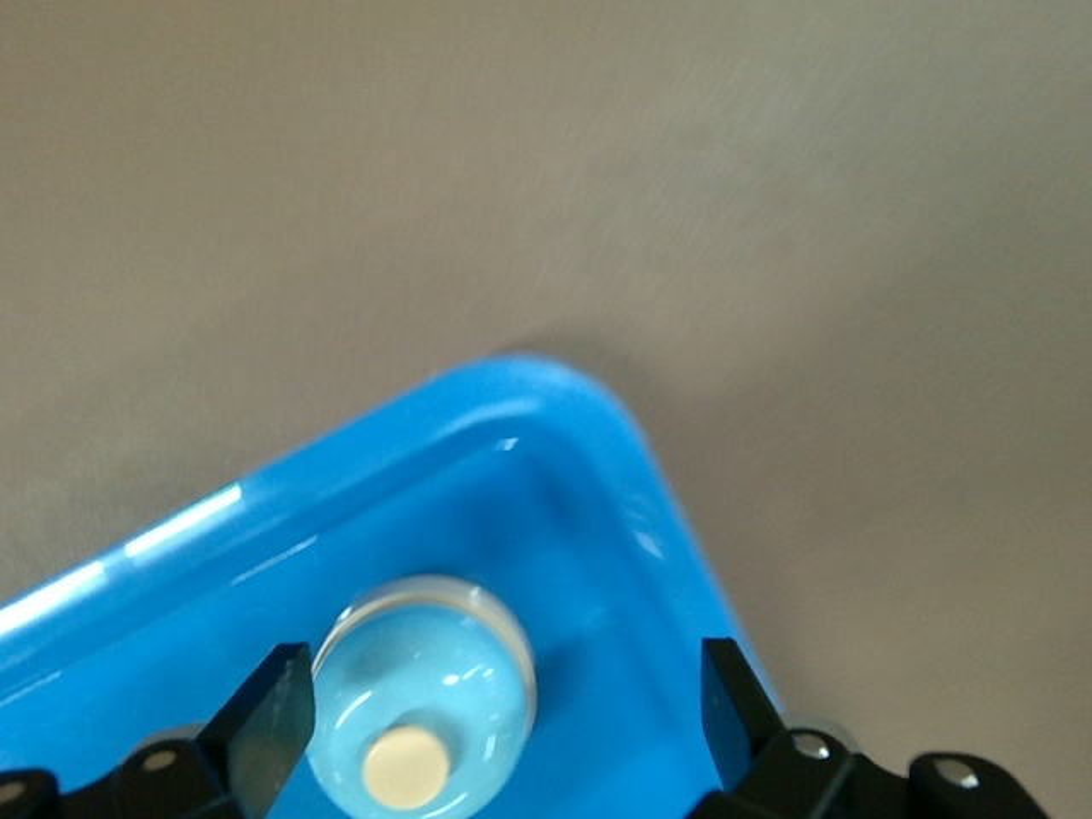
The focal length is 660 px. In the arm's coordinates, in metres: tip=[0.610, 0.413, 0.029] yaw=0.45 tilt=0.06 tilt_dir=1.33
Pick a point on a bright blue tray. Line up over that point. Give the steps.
Bright blue tray: pixel (580, 451)
Spot straight below the gripper: (507, 625)
Gap right in the picture ≈ 0.019 m
Gap up in the picture ≈ 0.049 m
Picture right, in the arm's axes = (cos(yaw), sin(yaw)) = (cos(0.45), sin(0.45)) = (0.900, 0.435)
Picture up, in the arm's axes = (-sin(yaw), cos(yaw)) = (-0.435, 0.900)
Move = gap right × picture right + gap up × picture up = 0.019 × (0.900, 0.435) + 0.049 × (-0.435, 0.900) = (-0.004, 0.052) m
New position = tip + move = (0.610, 0.413) + (-0.004, 0.052) = (0.606, 0.465) m
Distance to move = √((-0.004)² + 0.052²) = 0.052 m
Lined up before moving (within 0.02 m)? 0.052 ≥ 0.02, so no
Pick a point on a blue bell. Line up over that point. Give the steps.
Blue bell: pixel (418, 707)
Spot straight below the gripper: (507, 625)
Gap right in the picture ≈ -0.022 m
Gap up in the picture ≈ -0.011 m
Picture right, in the arm's axes = (cos(yaw), sin(yaw)) = (cos(0.45), sin(0.45)) = (0.900, 0.435)
Picture up, in the arm's axes = (-sin(yaw), cos(yaw)) = (-0.435, 0.900)
Move = gap right × picture right + gap up × picture up = -0.022 × (0.900, 0.435) + (-0.011) × (-0.435, 0.900) = (-0.015, -0.019) m
New position = tip + move = (0.610, 0.413) + (-0.015, -0.019) = (0.595, 0.394) m
Distance to move = √((-0.015)² + (-0.019)²) = 0.024 m
Lined up before moving (within 0.02 m)? 0.024 ≥ 0.02, so no
